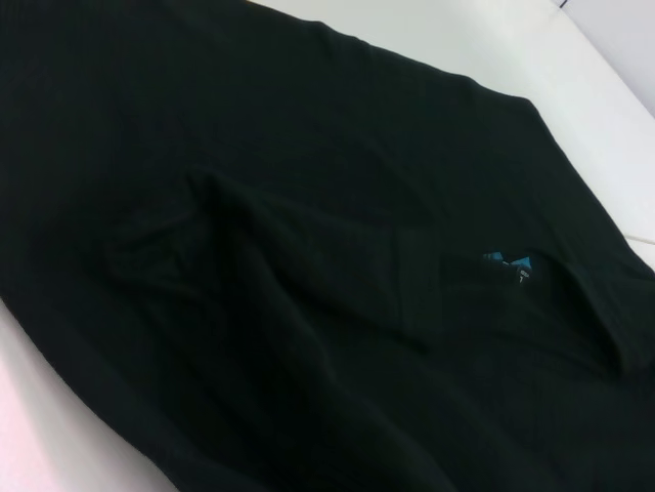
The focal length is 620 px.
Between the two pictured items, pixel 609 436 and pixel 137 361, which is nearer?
pixel 137 361

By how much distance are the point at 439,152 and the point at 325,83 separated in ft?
0.323

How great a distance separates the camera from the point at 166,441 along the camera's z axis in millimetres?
206

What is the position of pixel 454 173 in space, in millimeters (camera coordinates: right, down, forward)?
(97, -54, 449)

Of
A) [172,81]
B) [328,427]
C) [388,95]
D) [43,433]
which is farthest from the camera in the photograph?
[388,95]

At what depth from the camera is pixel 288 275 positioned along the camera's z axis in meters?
0.281

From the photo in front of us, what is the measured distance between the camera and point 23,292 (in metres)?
0.214

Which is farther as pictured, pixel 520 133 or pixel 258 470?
pixel 520 133

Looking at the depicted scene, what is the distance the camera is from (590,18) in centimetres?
100.0

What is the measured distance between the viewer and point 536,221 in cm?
46.7

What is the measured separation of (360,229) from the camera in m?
0.328

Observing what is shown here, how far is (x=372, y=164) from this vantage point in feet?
1.295

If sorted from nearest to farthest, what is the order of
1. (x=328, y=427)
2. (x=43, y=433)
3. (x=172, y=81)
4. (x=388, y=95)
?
(x=43, y=433), (x=328, y=427), (x=172, y=81), (x=388, y=95)

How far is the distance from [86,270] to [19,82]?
3.95 inches

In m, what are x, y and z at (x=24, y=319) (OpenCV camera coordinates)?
(-0.098, 0.023, 0.208)

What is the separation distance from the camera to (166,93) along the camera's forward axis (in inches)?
12.78

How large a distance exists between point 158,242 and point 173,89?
0.111m

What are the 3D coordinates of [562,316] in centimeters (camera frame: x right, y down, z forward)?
(15.2, 4.2, 39.4)

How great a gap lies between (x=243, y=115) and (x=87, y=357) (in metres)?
0.182

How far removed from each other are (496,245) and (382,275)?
5.14 inches

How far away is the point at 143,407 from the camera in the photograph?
20.9 centimetres

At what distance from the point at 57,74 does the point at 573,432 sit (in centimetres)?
30.7

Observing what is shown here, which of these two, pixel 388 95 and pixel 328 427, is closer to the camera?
pixel 328 427
